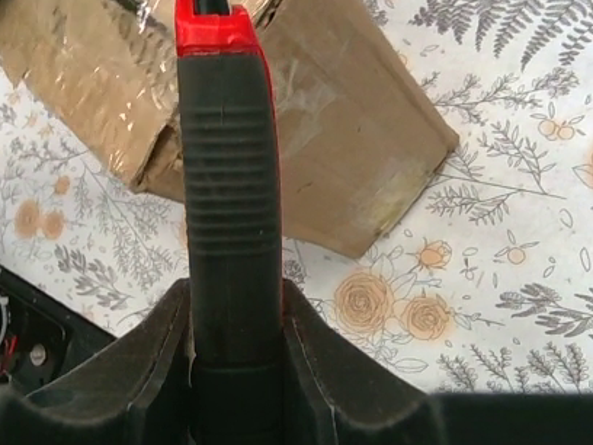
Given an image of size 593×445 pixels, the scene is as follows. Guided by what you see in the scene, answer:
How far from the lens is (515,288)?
13.45 inches

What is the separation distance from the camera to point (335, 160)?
278 millimetres

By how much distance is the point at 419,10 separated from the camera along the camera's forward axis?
1.292 feet

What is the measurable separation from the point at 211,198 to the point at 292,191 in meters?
0.182

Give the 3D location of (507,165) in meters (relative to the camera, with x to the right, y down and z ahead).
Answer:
(0.126, -0.034, 0.353)

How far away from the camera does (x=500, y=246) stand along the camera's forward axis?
1.144 feet

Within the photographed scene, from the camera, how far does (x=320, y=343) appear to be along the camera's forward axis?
10.0cm

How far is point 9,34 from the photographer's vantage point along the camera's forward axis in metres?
0.246

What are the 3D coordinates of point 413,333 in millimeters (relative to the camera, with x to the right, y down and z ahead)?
(72, 69, 363)

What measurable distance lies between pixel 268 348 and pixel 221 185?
3.1 centimetres

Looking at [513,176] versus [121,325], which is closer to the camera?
[513,176]

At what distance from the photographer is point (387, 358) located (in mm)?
368

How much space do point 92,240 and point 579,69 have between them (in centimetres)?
39.6

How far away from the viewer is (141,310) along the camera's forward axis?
46.4 cm

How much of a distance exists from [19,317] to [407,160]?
15.89 inches

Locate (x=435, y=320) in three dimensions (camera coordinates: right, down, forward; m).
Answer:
(0.084, 0.060, 0.359)

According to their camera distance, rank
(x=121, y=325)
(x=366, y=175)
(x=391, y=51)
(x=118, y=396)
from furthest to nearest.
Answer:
1. (x=121, y=325)
2. (x=366, y=175)
3. (x=391, y=51)
4. (x=118, y=396)

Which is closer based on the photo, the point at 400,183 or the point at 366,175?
the point at 366,175

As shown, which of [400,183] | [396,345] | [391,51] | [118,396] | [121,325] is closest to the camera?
[118,396]

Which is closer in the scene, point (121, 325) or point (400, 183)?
point (400, 183)

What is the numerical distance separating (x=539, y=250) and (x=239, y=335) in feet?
0.923

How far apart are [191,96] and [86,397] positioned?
0.046m

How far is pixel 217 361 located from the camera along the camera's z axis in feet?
0.330
